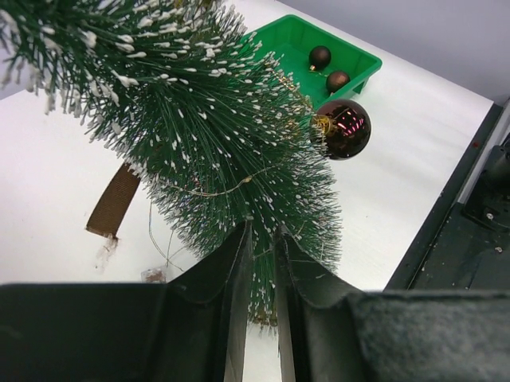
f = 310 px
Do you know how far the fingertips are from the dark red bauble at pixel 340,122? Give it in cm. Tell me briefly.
Approximately 8.0 cm.

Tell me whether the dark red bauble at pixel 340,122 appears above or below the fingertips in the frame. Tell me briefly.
In the frame, the dark red bauble at pixel 340,122 is above the fingertips.

